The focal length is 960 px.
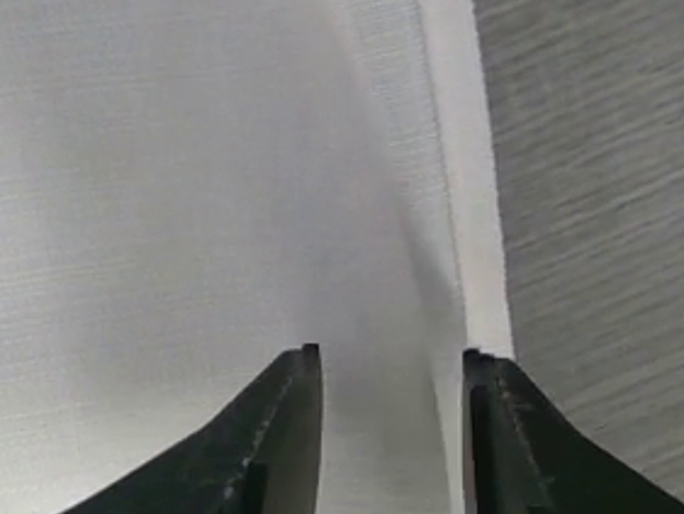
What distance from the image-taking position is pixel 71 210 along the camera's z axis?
0.499 ft

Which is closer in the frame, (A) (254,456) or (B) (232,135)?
(A) (254,456)

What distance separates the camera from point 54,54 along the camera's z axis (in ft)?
0.473

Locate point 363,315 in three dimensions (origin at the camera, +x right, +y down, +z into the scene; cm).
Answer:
(0.4, 1.0, 16.1)

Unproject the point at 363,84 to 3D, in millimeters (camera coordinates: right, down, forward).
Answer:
(4, -27, 147)

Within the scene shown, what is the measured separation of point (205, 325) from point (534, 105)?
64 millimetres

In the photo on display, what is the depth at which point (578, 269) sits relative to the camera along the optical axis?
16.3cm

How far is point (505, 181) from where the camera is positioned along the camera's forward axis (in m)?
0.157

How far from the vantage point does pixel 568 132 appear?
154 millimetres

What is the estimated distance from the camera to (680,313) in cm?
16.8

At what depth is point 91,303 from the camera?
6.20 inches

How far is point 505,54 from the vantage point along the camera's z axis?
0.489 feet

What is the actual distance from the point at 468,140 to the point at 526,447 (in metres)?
0.065

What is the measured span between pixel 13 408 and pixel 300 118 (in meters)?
0.069

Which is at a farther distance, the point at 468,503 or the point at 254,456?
the point at 468,503

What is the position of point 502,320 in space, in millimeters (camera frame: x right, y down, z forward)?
(28, 11, 163)

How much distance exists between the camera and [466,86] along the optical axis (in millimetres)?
148

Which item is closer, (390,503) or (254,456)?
(254,456)

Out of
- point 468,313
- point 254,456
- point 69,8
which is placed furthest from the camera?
point 468,313

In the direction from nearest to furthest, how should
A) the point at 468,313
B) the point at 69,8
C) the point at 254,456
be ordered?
the point at 254,456, the point at 69,8, the point at 468,313

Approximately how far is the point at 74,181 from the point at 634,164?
91 millimetres

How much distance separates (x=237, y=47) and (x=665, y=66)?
69 millimetres

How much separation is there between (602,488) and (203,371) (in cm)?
8.8
